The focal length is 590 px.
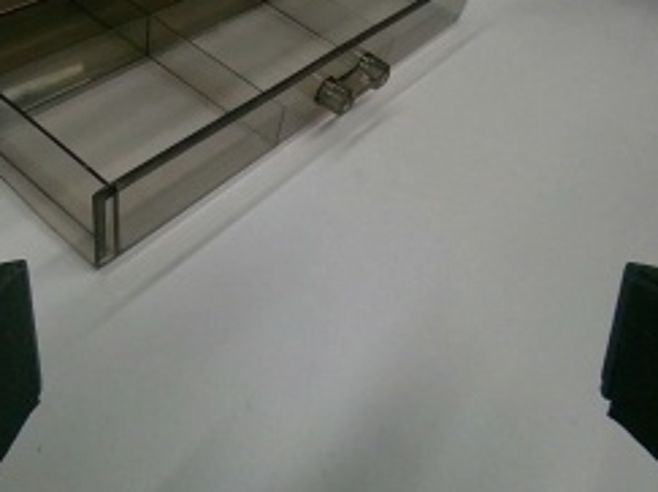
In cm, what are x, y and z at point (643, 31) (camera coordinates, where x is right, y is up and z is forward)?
(17.1, 11.9, 34.1)

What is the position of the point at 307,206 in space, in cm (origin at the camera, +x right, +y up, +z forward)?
(-0.8, 1.3, 19.7)

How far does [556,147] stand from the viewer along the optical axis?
0.827 ft

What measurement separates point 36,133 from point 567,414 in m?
0.165

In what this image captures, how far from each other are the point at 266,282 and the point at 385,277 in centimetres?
3.8

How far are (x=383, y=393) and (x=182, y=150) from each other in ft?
0.282

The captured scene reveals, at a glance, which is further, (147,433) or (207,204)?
(207,204)

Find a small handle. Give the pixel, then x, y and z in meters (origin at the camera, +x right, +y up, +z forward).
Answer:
(350, 79), at (0.007, 0.061, 0.218)

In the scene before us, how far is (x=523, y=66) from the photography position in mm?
288

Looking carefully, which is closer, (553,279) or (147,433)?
(147,433)

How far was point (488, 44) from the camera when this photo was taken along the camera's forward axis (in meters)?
0.295

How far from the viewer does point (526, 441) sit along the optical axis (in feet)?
0.532

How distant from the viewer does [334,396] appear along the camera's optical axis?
157 mm

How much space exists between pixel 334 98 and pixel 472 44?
4.47 inches

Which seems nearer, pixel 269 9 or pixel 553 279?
pixel 553 279

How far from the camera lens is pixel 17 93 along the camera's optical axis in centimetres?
18.5

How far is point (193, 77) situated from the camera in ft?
0.742

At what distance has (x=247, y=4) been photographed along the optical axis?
264 millimetres
